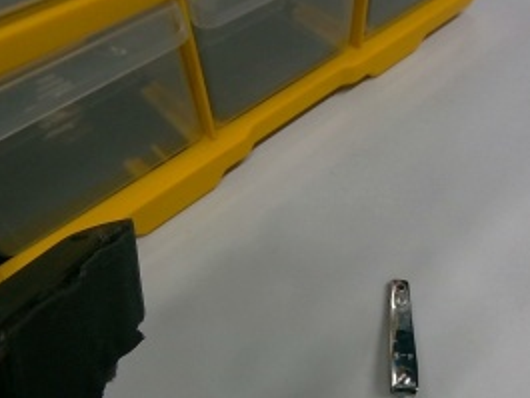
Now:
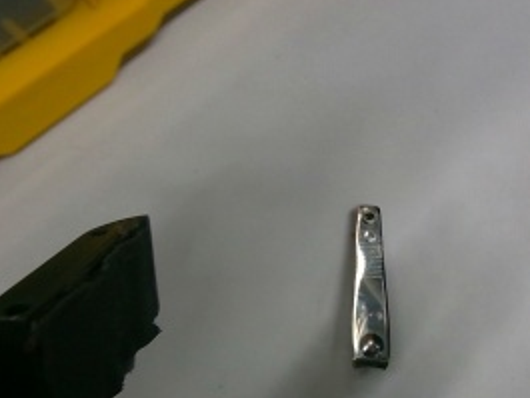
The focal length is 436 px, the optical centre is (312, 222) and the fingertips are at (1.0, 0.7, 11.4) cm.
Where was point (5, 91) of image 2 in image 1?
[150, 193]
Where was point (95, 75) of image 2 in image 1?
[206, 183]
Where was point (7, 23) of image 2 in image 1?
[156, 149]
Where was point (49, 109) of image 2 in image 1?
[173, 205]
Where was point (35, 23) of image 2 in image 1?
[175, 150]
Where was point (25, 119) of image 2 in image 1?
[157, 211]
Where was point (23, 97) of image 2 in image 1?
[160, 197]
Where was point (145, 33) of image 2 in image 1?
[242, 155]
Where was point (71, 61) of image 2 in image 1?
[194, 174]
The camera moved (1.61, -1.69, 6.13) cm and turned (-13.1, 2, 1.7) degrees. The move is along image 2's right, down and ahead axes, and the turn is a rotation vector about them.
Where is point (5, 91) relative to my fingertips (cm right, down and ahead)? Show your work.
In image 1: (150, 193)
Lens distortion: small
Corrected for the turn = (150, 193) rotated by (13.1, -2, -1.7) degrees = (123, 94)
Disparity in x = 123 - 5 = 118 px
Pixels from centre = 123 - 312 = -189 px
Depth = (focal length * move right - pixels from centre * move ahead) / disparity = (436 * 1.61 - (-189) * 6.13) / 118 = (701.96 - (-1158.57)) / 118 = 1860.53 / 118 = 15.8 cm
Right of the camera ≈ -11.3 cm
Down from the camera ≈ -4.8 cm
From the fingertips = (right, down, depth) - fingertips = (-11.3, -4.8, 15.8) - (1.0, 0.7, 11.4) = (-12.3, -5.5, 4.4) cm
Is that point where the fingertips would close? no
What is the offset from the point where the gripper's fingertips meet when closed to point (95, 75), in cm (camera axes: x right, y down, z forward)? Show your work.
In image 1: (206, 183)
Lens distortion: small
Corrected for the turn = (206, 183) rotated by (13.1, -2, -1.7) degrees = (181, 81)
Disparity in x = 181 - 95 = 86 px
Pixels from centre = 181 - 312 = -131 px
Depth = (focal length * move right - pixels from centre * move ahead) / disparity = (436 * 1.61 - (-131) * 6.13) / 86 = (701.96 - (-803.03)) / 86 = 1504.99 / 86 = 17.5 cm
Right of the camera = (x - centre x) * depth / focal length = (95 - 312) * 17.5 / 436 = -8.7 cm
Down from the camera = (y - centre y) * depth / focal length = (75 - 222) * 17.5 / 436 = -5.9 cm
From the fingertips = (right, down, depth) - fingertips = (-8.7, -5.9, 17.5) - (1.0, 0.7, 11.4) = (-9.7, -6.6, 6.1) cm
Is that point where the fingertips would close? no
